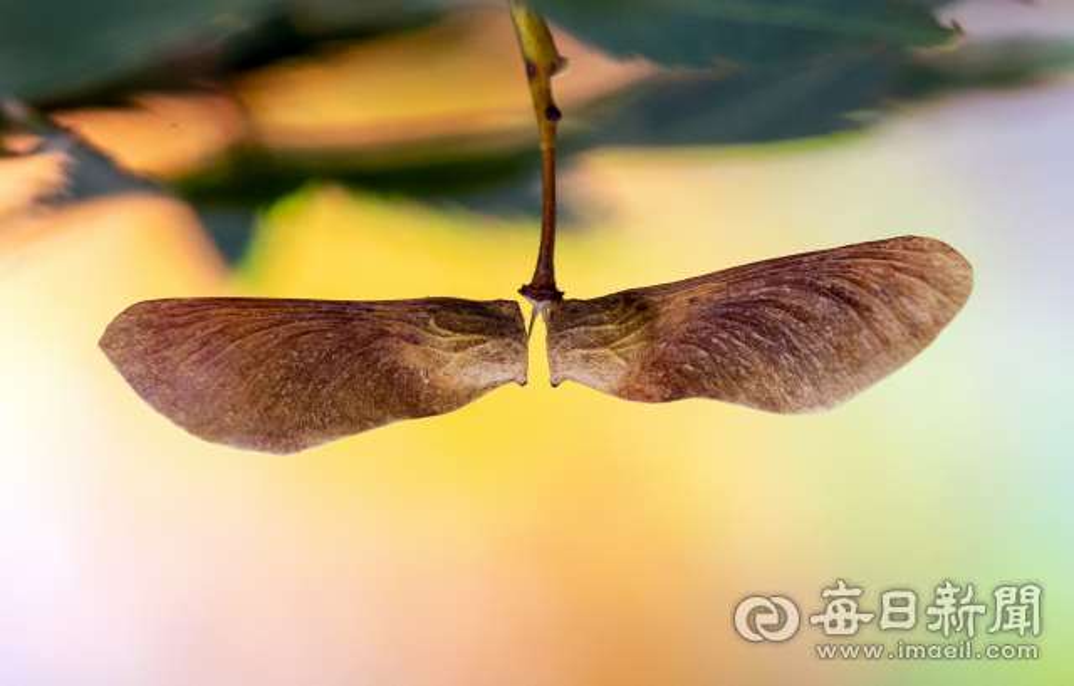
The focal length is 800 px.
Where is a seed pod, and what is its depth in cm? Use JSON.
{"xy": [312, 363], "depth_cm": 4.6}
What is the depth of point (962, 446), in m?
0.064
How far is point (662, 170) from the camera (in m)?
0.064
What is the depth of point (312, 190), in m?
0.063
